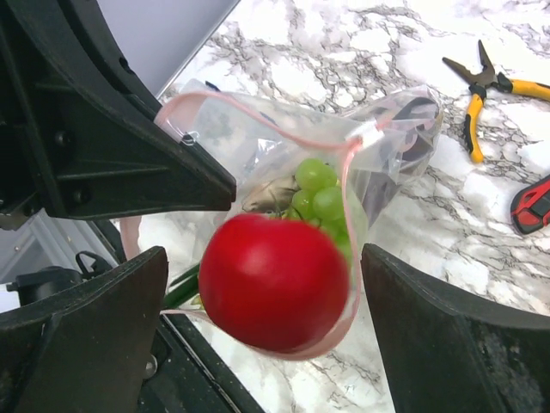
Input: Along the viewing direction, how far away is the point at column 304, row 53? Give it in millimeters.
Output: 506 millimeters.
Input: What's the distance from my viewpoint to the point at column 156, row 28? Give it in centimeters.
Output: 57.4 centimeters.
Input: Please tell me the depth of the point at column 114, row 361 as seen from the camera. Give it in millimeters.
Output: 99 millimeters.
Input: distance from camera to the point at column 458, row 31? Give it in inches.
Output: 16.9 inches.
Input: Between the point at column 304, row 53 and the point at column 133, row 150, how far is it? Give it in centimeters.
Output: 42.2 centimeters.
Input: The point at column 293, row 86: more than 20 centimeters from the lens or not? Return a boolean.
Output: True
